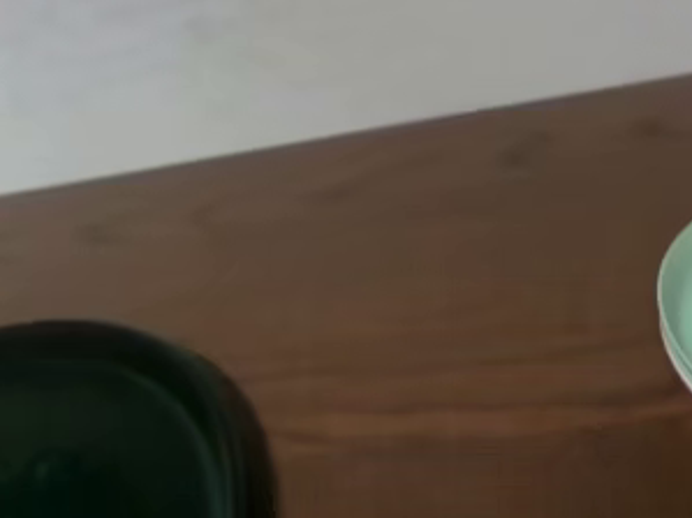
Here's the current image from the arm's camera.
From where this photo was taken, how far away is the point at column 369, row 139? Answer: 60.5 cm
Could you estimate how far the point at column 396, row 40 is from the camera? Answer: 57.7 cm
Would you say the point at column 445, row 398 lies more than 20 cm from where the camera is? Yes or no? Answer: yes
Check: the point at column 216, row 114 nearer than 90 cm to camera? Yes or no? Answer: yes
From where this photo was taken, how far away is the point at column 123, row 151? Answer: 65.6 cm
